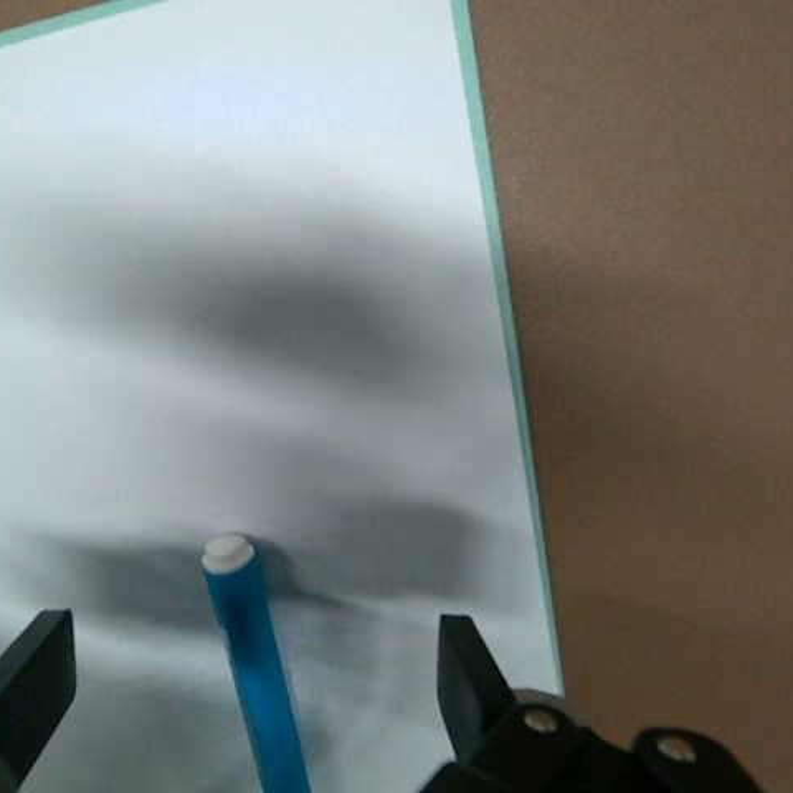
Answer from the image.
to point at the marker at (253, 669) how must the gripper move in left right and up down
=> Left 0.004 metres, down 0.022 metres
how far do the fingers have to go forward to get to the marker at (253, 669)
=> 0.020 metres
